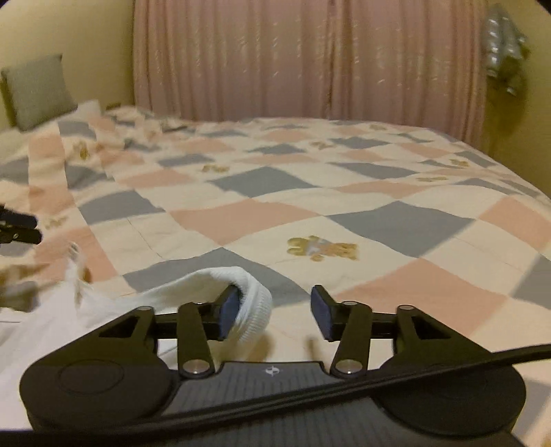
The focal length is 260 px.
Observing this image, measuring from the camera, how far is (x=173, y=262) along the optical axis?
0.948 ft

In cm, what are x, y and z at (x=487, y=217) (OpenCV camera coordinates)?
(33.6, -2.5, 30.0)

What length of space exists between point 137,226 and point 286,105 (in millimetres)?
1521

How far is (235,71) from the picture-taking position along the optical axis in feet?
4.864

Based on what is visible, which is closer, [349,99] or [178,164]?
[178,164]

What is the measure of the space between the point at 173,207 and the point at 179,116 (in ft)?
5.404

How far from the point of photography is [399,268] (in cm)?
26.6

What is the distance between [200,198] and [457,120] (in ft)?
6.238

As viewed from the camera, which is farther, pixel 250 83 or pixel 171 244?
pixel 250 83

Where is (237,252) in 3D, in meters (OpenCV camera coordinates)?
(-0.043, 0.023, 0.297)

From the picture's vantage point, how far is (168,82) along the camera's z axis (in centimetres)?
155.9

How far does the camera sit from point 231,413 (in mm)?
40

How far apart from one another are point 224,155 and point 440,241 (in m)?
0.547

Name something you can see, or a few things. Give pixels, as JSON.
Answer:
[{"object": "garment", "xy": [255, 305]}, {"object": "grey cushion", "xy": [35, 91]}, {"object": "black cable", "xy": [413, 374]}]

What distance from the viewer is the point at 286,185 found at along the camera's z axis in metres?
0.465

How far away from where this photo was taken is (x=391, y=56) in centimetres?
124.8

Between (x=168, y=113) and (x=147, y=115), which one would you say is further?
(x=168, y=113)

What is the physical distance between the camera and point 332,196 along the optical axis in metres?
0.409
